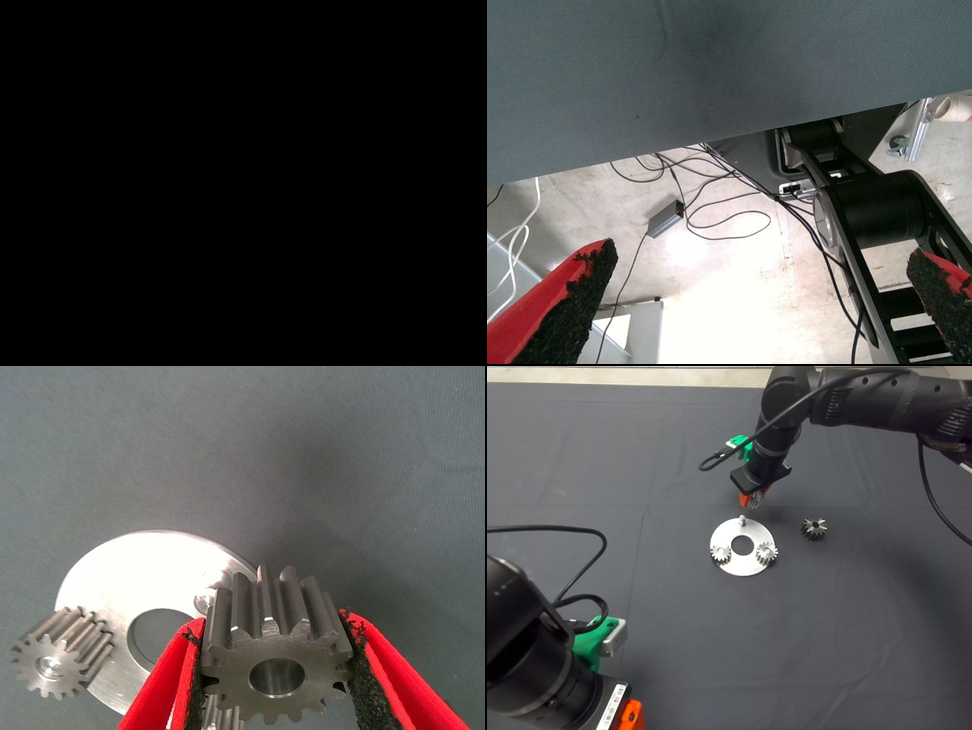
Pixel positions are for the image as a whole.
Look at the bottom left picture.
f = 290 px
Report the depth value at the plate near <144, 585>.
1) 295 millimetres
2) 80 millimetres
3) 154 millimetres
3) 154 millimetres
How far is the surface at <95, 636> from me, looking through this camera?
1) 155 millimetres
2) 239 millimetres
1) 155 millimetres
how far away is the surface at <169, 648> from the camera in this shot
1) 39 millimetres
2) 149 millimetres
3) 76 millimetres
3) 76 millimetres
